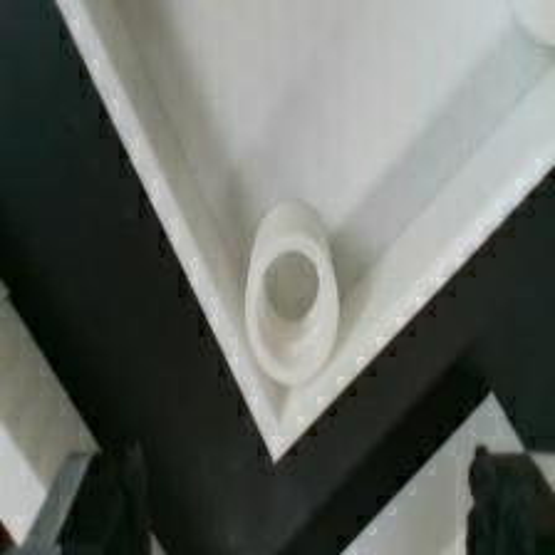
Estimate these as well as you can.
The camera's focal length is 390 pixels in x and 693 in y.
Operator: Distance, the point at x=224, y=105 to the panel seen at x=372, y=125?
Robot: Around 5.8 centimetres.
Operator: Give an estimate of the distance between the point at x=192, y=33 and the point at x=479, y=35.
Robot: Around 10.7 centimetres.
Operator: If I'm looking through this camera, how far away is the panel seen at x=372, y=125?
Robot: Around 15.2 centimetres.
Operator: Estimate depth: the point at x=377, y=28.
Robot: Around 14.6 centimetres.
